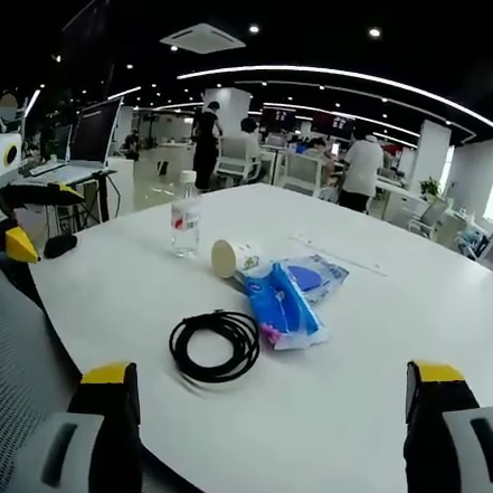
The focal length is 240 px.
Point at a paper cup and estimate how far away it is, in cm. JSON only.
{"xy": [233, 257], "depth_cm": 40.7}
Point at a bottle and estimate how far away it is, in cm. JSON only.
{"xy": [185, 207], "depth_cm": 42.5}
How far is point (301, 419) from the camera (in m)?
0.22
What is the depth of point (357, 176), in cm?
246.3
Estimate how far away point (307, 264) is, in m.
0.50
